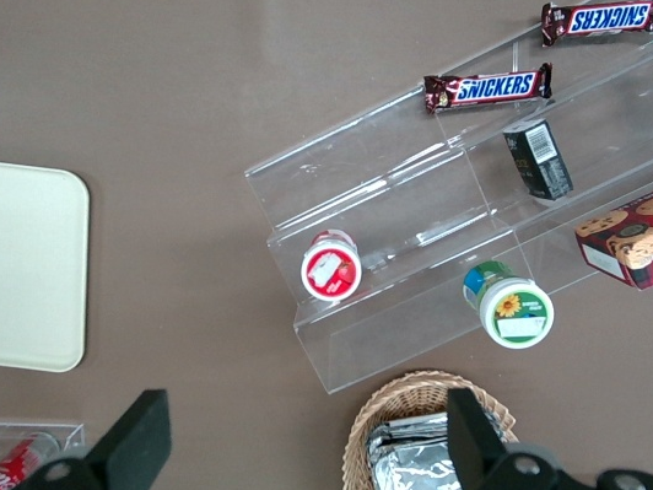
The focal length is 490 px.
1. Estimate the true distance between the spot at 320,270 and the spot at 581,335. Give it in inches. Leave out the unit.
15.0
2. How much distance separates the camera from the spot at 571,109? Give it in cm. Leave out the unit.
54.2
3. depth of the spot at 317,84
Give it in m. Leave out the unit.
0.552
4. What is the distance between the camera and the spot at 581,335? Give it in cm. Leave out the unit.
59.8
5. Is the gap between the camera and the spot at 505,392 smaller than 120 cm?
yes
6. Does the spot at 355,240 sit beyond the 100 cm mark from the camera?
no
